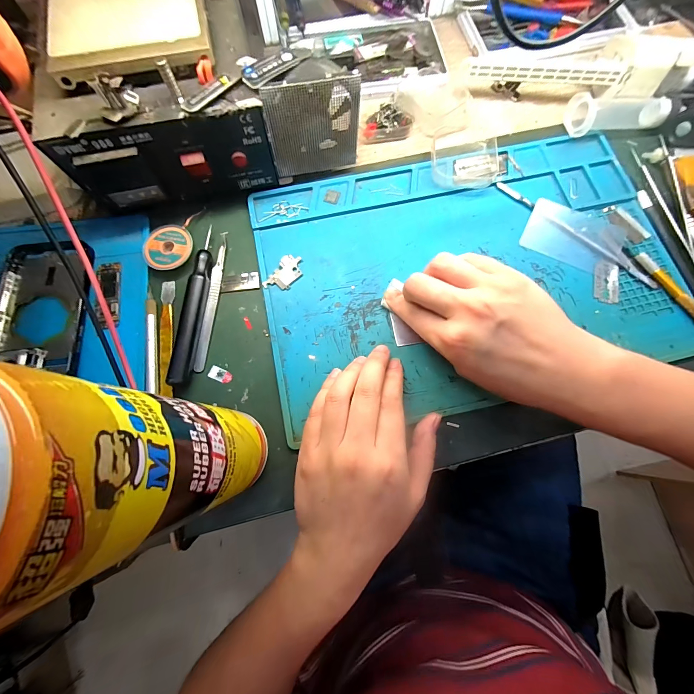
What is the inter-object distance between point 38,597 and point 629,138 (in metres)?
0.530

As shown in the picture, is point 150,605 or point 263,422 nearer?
point 263,422

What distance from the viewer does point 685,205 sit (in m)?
0.291

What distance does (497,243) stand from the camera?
29.3cm

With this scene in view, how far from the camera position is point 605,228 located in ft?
0.957

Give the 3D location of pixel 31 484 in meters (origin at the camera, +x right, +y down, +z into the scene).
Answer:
(-0.063, 0.027, 0.061)

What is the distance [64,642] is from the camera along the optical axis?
0.747m

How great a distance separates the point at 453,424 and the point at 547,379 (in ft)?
0.268

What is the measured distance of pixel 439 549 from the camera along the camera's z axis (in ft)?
1.254

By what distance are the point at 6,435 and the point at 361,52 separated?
464 millimetres

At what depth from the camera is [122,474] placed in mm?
85

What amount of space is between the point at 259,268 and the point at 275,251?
0.90 inches

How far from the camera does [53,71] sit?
0.209 metres

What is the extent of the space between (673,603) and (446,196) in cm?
124.7

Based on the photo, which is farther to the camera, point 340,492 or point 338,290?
point 338,290

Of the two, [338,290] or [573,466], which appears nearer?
[338,290]

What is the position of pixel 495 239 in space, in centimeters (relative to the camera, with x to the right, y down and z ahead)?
(14.3, -10.3, 29.5)

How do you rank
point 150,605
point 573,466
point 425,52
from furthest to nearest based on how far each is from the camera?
point 150,605 → point 573,466 → point 425,52

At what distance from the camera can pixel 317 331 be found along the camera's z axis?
27.0 centimetres

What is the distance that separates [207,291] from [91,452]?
0.725 feet

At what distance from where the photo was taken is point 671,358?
0.261 m

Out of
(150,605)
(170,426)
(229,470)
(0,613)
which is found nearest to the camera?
(0,613)

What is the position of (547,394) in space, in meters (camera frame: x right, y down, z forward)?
(0.131, 0.031, 0.200)
